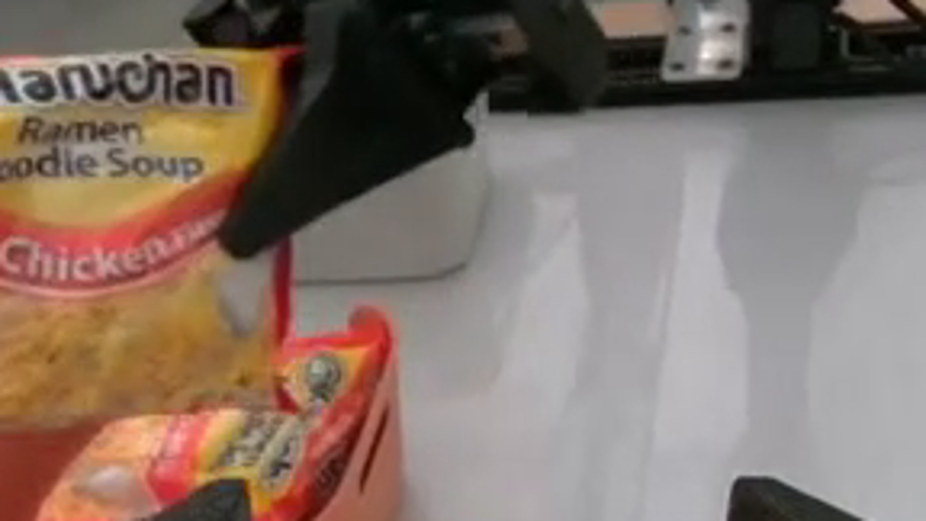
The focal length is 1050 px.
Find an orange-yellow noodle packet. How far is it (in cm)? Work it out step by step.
Position in the image: (36, 300)
Edges: (46, 58), (53, 424)
Apparent size = √((53 − 46)² + (424 − 58)²) = 366 px
Real size ≈ 10.2 cm
Distance = focal length × real size / apparent size = 1050 × 10.2 / 366 = 29.3 cm
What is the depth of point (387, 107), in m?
0.312
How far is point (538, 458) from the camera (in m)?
0.476
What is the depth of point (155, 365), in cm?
30.8
